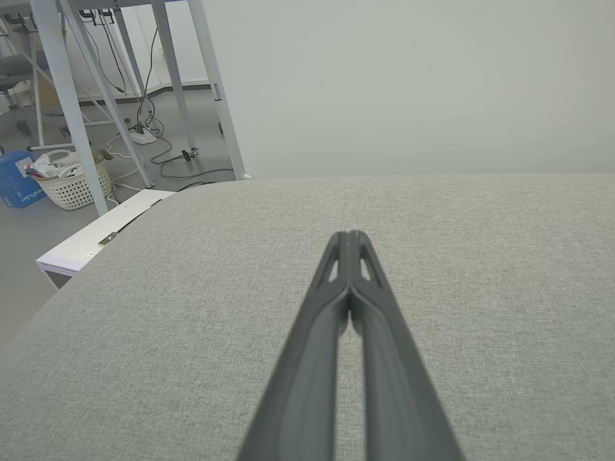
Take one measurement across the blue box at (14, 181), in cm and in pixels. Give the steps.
Actual span ≈ 23.2 cm
Edges: (4, 154), (24, 207)
Apparent span = sqrt((24 - 4)^2 + (207 - 154)^2) = 57 px
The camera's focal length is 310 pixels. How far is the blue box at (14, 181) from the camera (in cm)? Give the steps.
Distance = focal length * actual span / apparent span = 310 * 23.2 / 57 = 126.2 cm
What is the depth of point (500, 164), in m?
0.66
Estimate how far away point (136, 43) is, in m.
2.35
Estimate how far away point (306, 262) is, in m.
0.31
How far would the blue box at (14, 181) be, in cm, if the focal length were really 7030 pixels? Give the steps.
Distance = focal length * actual span / apparent span = 7030 * 23.2 / 57 = 2861.3 cm
